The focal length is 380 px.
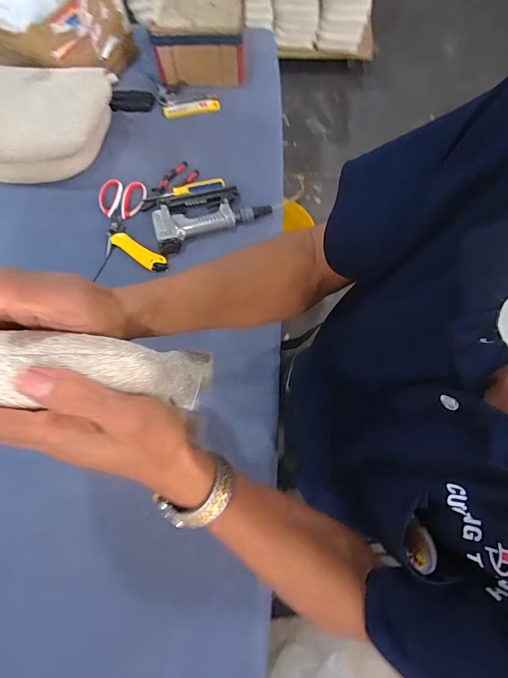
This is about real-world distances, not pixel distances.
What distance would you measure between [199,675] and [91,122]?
3.507 ft

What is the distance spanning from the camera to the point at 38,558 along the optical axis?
26.17 inches

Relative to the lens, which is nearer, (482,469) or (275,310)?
(482,469)

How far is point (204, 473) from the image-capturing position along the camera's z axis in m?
0.260

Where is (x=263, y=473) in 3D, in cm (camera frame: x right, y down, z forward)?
(1.6, 23.0, 65.2)

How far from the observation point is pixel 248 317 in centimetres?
35.9

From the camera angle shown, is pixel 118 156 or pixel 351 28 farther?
pixel 351 28

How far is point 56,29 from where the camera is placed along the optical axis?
2.593 feet

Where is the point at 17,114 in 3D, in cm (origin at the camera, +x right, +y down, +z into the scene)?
(-50.6, -48.0, 81.3)

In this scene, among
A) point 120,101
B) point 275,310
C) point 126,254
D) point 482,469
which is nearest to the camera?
point 482,469

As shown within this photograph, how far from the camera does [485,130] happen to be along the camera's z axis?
22.0 centimetres

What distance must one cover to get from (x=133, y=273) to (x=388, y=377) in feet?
2.104

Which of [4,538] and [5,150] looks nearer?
[4,538]

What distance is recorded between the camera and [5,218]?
932 millimetres

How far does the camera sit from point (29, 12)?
0.809 metres

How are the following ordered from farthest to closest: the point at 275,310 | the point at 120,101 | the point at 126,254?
the point at 120,101, the point at 126,254, the point at 275,310

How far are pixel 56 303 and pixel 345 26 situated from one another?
7.061 feet

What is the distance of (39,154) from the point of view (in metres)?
0.819

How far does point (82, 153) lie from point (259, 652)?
3.367 feet

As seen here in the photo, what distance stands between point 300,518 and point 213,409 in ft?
1.267

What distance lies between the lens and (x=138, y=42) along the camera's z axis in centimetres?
100.3

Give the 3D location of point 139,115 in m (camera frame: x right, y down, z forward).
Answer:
(-0.279, -0.543, 0.922)

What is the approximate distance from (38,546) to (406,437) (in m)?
0.699
